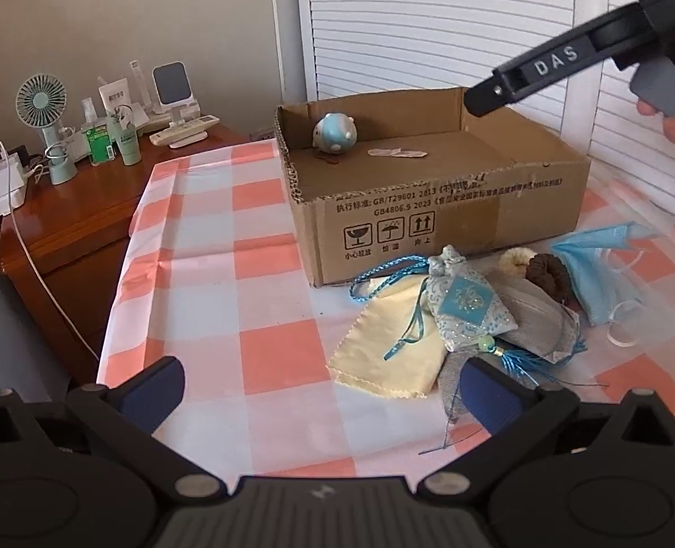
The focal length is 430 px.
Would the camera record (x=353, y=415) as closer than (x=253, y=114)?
Yes

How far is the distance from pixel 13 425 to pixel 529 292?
27.9 centimetres

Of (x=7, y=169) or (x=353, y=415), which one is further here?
(x=7, y=169)

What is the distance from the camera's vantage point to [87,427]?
0.231ft

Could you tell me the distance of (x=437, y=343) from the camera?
0.248 metres

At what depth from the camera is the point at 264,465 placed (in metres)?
0.214

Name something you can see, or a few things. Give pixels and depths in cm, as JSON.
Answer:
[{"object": "grey pouch", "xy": [535, 320], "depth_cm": 24.8}, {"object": "patterned blue-and-white sachet", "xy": [467, 308], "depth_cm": 24.6}, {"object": "pale yellow cloth", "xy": [393, 362], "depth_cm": 25.8}, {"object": "dark brown scrunchie", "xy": [549, 277], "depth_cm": 29.2}, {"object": "blue face mask", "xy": [598, 274], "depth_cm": 28.9}, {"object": "open cardboard box", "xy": [441, 220], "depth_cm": 30.3}]

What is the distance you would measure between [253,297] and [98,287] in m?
0.415

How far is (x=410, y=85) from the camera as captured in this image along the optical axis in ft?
2.600

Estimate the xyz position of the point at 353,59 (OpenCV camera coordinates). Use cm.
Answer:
(4.0, -49.1, 88.9)

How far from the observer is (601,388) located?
228 millimetres

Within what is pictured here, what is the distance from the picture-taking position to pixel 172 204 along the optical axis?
1.409 ft

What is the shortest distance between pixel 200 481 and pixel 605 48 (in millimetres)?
205

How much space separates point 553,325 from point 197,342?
0.786 ft

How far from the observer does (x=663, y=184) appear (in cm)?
43.7

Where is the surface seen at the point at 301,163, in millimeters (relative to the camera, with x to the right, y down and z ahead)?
(-39, -122, 459)

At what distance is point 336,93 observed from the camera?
1000 millimetres

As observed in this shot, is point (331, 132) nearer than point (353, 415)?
No
